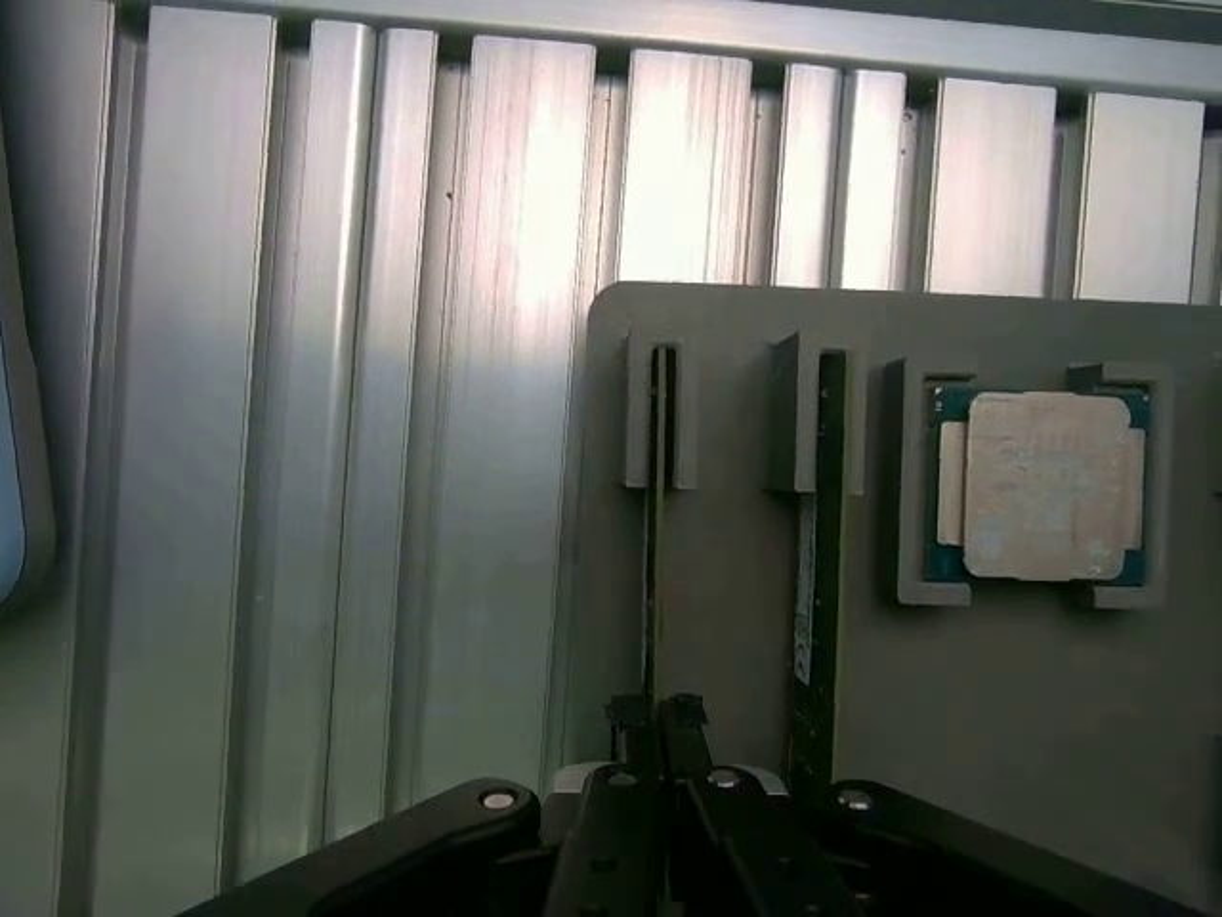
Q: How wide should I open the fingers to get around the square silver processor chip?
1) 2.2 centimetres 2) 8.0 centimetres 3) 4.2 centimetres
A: 3) 4.2 centimetres
